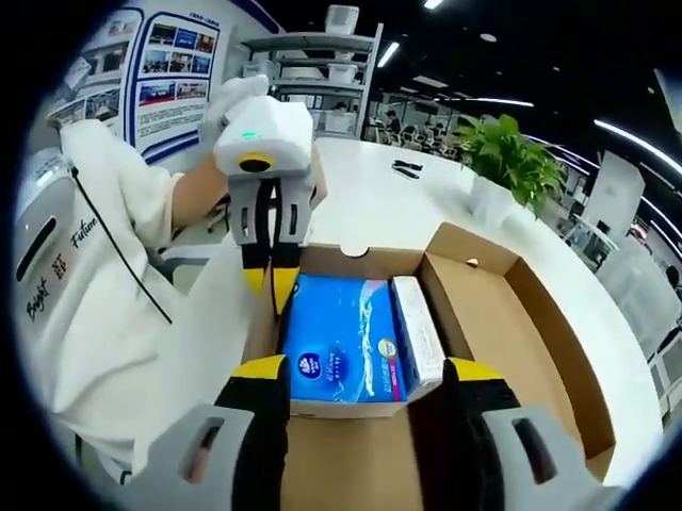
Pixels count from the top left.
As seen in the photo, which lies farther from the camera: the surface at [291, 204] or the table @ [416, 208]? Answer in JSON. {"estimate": "table @ [416, 208]"}
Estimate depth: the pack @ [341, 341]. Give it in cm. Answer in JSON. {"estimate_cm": 17.0}
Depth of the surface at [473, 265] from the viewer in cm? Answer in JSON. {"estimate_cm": 25.7}
